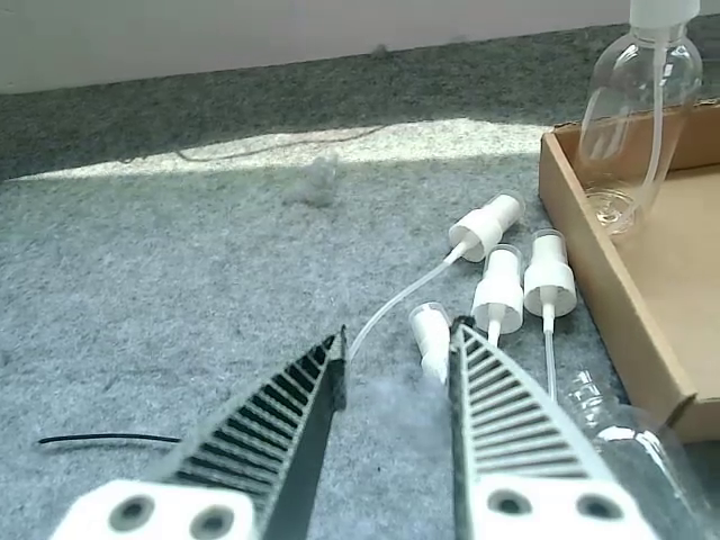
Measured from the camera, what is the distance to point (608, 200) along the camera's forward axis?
25.2 centimetres

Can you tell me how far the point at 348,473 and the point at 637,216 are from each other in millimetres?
189

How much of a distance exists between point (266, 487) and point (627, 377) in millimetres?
170

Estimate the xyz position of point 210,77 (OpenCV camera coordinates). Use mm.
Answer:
(-126, -164, 434)

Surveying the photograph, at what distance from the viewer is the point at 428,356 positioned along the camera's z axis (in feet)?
0.722

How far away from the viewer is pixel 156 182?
0.353 metres

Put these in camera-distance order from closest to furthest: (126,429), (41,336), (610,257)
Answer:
(610,257) < (126,429) < (41,336)

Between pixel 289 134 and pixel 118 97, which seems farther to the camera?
pixel 118 97

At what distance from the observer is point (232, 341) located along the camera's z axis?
257mm

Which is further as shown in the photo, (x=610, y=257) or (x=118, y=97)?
(x=118, y=97)

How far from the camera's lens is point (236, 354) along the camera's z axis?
0.826 feet

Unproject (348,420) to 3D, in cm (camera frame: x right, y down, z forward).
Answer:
(-0.5, 6.6, 22.1)

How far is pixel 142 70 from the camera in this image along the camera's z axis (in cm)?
44.9

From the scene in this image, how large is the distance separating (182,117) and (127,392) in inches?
9.34

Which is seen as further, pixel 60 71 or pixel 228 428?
pixel 60 71

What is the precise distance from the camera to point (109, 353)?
0.264m

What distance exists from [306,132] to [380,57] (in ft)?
0.345

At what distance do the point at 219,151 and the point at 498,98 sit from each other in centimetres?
20.0

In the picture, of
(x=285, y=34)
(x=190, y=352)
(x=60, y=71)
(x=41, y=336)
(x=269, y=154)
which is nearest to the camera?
(x=190, y=352)

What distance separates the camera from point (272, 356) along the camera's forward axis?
0.248 meters

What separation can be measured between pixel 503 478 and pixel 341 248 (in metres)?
0.215

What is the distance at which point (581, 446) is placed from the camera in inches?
3.47

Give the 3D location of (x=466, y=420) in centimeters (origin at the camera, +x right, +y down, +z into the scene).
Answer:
(2.1, 2.9, 9.7)
